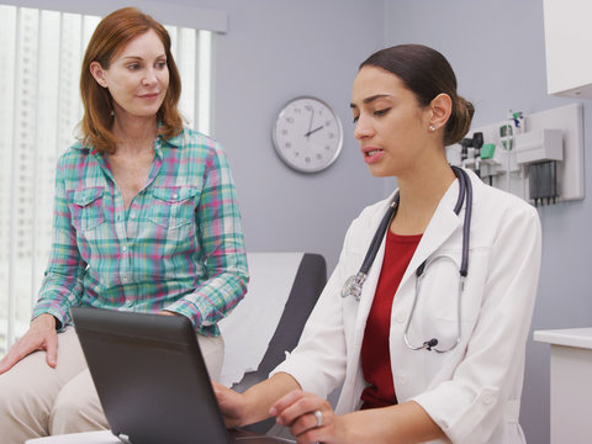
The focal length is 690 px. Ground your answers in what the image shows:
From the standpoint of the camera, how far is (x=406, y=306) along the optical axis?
1.16m

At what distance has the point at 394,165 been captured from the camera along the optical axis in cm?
121

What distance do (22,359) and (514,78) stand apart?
2.07 meters

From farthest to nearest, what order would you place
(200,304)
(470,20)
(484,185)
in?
(470,20) > (200,304) > (484,185)

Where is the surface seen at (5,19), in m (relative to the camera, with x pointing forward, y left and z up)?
(2.88, 1.24, 0.87)

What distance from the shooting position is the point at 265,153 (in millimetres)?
3348

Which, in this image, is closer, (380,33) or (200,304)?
(200,304)

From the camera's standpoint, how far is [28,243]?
289cm

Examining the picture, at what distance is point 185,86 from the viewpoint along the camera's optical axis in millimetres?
3275

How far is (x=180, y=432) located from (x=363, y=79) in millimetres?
696

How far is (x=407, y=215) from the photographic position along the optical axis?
1292 millimetres

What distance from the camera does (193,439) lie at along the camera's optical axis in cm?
82

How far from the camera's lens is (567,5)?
76.7 inches

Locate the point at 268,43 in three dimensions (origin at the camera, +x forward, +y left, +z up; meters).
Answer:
(3.38, 0.14, 0.88)

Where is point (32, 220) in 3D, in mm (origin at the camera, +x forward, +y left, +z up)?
(2895, 1131, 8)

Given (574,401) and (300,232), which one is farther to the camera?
(300,232)

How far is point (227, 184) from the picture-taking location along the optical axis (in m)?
1.61

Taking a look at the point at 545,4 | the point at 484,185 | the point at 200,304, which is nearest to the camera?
the point at 484,185

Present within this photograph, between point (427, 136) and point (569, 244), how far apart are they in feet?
4.58

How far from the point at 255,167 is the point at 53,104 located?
3.19ft

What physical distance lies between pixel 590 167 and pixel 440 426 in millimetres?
1600

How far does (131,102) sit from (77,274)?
44 centimetres

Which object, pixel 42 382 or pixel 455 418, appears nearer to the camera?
pixel 455 418
